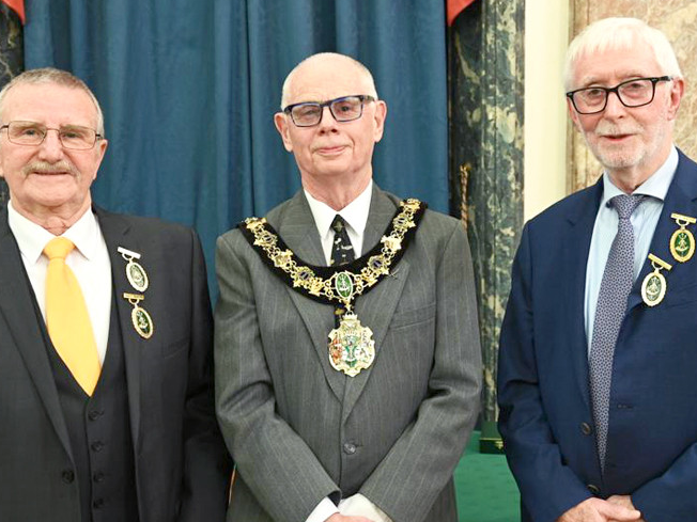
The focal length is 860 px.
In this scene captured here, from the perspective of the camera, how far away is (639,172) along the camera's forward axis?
6.48 ft

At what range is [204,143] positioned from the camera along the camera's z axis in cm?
391

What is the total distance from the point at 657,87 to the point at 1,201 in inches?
113

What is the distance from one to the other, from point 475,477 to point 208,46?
86.2 inches

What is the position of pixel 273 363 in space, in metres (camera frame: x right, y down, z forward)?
(-0.17, 0.24, 1.99)

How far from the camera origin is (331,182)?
2.05 m

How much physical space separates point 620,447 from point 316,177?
920 millimetres

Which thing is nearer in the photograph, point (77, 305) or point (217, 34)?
point (77, 305)

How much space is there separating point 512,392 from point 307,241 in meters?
0.64

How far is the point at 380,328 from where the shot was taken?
1.97 meters

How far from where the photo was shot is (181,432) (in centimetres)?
205

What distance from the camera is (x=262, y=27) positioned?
3768 millimetres

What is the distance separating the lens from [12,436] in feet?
6.03

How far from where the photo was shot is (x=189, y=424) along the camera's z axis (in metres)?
2.14

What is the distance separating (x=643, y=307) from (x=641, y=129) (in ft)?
1.29

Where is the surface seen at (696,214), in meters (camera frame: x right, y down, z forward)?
(0.77, -0.10, 1.92)

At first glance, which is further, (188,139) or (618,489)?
(188,139)

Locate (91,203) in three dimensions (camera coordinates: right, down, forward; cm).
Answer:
(-62, -14, 208)

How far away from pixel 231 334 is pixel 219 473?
37 cm

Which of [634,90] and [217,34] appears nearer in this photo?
[634,90]

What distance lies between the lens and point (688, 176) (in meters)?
1.97
